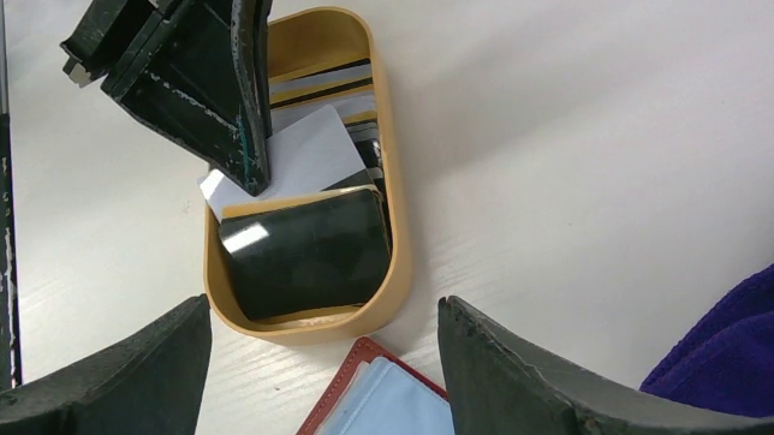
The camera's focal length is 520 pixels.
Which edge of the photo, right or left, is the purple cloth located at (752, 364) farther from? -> left
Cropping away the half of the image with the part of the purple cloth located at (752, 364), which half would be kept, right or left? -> left
